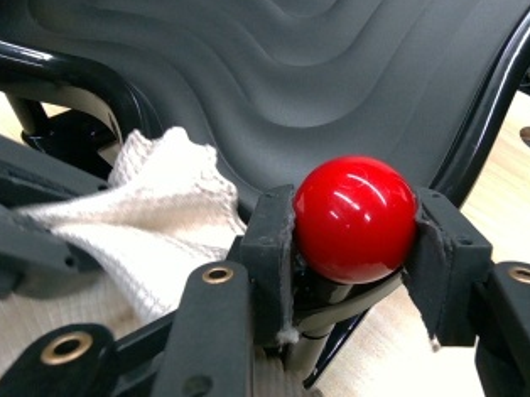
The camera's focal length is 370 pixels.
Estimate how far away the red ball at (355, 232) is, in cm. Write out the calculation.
Real size: about 3.1 cm
Endpoints: (355, 156), (355, 282)
Apparent size = 282 - 156 = 126 px
Depth = focal length * real size / apparent size = 370 * 3.1 / 126 = 9.1 cm
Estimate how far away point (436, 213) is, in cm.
8.4
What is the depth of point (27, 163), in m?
0.098
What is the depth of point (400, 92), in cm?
14.1
